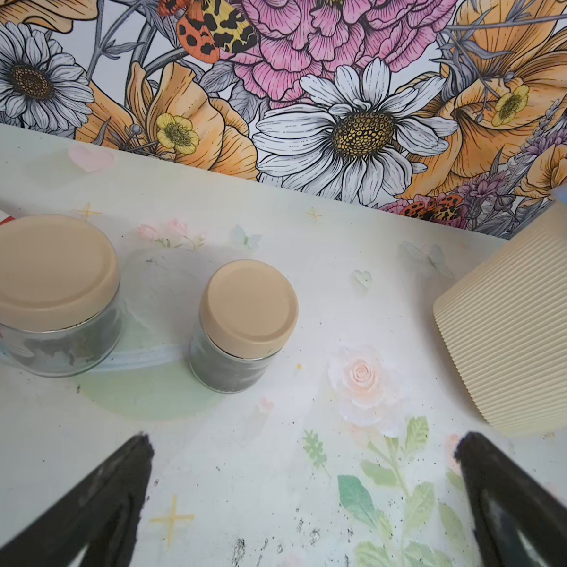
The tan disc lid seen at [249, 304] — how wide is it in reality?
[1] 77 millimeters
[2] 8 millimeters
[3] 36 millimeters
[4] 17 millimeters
1
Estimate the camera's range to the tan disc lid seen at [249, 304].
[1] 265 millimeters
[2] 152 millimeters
1
